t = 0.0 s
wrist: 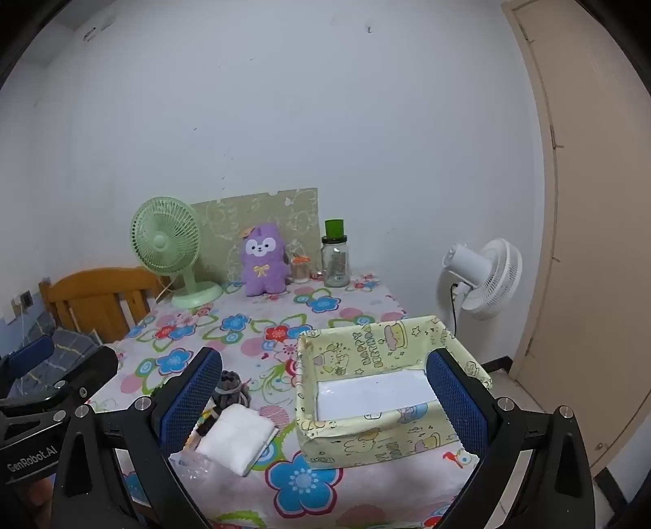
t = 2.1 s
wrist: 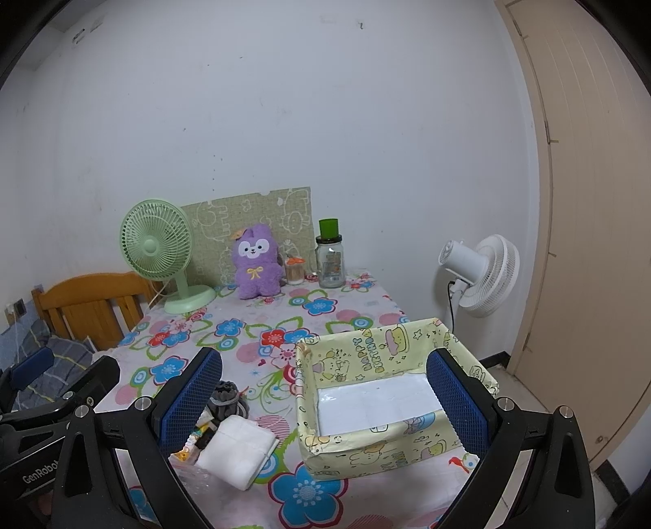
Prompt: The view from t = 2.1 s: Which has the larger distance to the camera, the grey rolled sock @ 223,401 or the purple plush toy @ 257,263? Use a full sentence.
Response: Of the pair the grey rolled sock @ 223,401 and the purple plush toy @ 257,263, the one farther out is the purple plush toy.

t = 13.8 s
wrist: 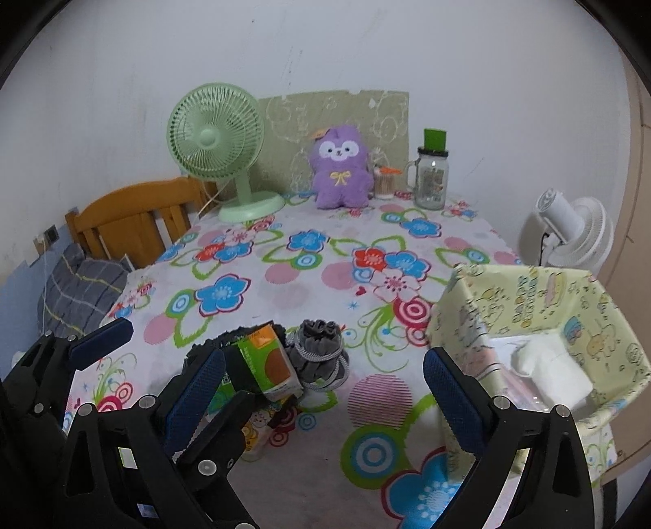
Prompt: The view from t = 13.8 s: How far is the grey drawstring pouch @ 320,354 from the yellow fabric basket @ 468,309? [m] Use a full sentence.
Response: The grey drawstring pouch @ 320,354 and the yellow fabric basket @ 468,309 are 0.118 m apart.

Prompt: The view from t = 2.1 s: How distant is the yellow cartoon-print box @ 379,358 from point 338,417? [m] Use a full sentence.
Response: Point 338,417 and the yellow cartoon-print box @ 379,358 sit about 0.096 m from each other.

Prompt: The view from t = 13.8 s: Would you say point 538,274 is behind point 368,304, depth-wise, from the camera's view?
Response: no

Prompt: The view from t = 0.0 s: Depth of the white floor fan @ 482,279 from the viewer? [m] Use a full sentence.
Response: Judging by eye, the white floor fan @ 482,279 is 0.693 m from the camera.

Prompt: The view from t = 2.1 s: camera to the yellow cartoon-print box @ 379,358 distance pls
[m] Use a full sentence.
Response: Measured from the camera, the yellow cartoon-print box @ 379,358 is 0.324 m away.

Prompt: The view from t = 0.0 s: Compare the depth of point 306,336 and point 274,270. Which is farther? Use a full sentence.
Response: Of point 306,336 and point 274,270, the one farther from the camera is point 274,270.

